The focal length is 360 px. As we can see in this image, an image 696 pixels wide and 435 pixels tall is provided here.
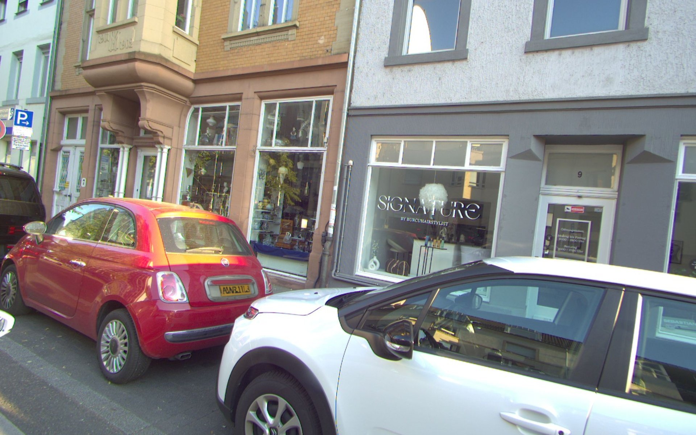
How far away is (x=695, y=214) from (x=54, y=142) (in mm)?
18982

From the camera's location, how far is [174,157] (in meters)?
9.11

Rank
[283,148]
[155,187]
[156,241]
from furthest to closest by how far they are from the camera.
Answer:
[155,187] → [283,148] → [156,241]

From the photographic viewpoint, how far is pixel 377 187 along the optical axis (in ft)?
23.2

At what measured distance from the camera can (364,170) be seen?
6648 millimetres

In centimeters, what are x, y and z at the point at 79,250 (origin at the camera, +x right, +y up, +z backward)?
(-263, -22, -349)

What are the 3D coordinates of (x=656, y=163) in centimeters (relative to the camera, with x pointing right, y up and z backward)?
(405, 81, -472)

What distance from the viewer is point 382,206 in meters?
7.79

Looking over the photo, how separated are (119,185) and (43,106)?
4.53m

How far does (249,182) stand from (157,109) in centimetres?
301

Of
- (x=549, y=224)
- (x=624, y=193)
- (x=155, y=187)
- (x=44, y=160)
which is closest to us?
(x=624, y=193)

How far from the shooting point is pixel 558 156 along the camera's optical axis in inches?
228

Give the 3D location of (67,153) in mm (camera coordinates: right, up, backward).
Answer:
(-9947, 2481, -12595)

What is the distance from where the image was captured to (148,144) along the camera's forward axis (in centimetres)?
957

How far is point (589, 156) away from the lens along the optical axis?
18.4 feet

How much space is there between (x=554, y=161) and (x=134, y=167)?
33.2 feet

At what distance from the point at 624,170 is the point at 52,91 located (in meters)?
16.4

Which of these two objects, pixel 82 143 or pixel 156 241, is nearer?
pixel 156 241

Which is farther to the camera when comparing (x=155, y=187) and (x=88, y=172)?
(x=88, y=172)

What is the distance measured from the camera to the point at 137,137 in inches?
388

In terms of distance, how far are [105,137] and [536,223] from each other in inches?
488

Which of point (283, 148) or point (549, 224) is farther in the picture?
point (283, 148)

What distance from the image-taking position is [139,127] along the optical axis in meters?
9.88
